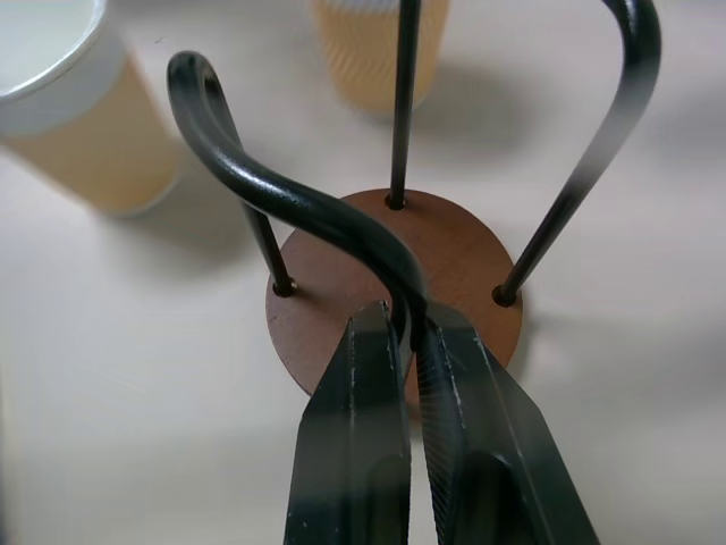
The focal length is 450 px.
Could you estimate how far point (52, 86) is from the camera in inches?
6.04

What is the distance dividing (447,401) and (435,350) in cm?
1.0

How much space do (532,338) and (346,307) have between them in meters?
0.08

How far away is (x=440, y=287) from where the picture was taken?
0.18m

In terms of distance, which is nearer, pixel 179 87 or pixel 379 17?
pixel 179 87

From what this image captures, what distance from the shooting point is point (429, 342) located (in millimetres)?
79

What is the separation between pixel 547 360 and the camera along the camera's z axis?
0.594ft

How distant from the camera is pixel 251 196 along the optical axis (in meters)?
0.07

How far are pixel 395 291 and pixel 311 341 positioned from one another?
0.10 m

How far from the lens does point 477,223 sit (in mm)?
197

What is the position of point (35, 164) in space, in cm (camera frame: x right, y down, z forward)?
(-13.0, -4.4, 17.9)

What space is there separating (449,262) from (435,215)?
0.078ft

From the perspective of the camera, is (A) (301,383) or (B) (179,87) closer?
(B) (179,87)

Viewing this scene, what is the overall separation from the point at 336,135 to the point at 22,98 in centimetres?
13.3

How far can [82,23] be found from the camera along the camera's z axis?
0.511 feet

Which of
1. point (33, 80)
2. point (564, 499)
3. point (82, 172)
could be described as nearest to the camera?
point (564, 499)

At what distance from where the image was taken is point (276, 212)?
65 mm

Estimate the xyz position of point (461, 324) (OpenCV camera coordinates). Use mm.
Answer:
(18, 9, 79)

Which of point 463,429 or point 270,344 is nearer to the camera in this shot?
point 463,429

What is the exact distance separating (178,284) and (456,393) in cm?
16.9

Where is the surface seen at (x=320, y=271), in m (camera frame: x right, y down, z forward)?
(-0.014, 0.000, 0.179)

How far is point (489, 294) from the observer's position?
184 millimetres

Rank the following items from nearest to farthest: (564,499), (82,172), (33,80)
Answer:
(564,499) < (33,80) < (82,172)
